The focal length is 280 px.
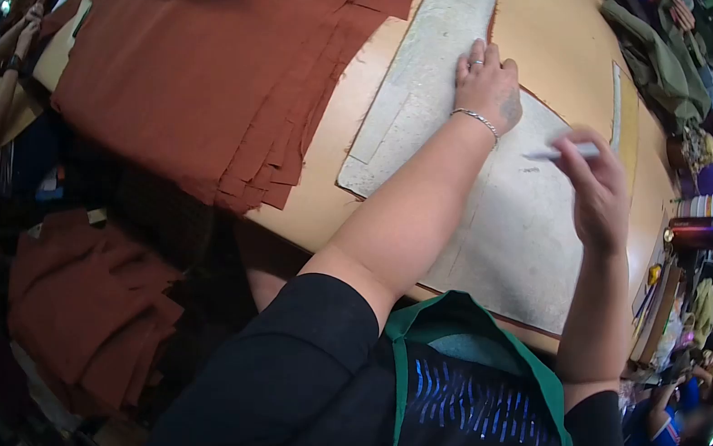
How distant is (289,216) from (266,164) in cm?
6.0

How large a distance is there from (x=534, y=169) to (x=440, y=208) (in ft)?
0.571

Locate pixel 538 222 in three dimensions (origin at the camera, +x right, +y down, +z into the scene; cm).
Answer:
(22.9, 0.2, 29.7)

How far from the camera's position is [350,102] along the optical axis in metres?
0.282

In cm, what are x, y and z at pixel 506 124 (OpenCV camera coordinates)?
(15.1, -9.8, 24.0)

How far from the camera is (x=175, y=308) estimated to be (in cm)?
43.3

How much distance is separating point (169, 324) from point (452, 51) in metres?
0.610

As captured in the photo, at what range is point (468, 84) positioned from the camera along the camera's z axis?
10.17 inches

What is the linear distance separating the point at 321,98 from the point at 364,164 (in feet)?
0.280

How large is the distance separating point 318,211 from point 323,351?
6.27 inches

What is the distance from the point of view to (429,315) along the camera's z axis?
0.917 ft

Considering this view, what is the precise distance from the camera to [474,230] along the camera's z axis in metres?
0.292

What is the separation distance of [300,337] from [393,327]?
102mm

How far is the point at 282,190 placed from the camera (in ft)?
0.920

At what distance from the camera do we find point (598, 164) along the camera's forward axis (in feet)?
0.478

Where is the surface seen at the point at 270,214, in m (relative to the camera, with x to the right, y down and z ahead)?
(-0.090, -0.008, 0.284)

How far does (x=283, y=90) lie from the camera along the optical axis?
26.9 cm

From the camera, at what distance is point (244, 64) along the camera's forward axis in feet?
0.856
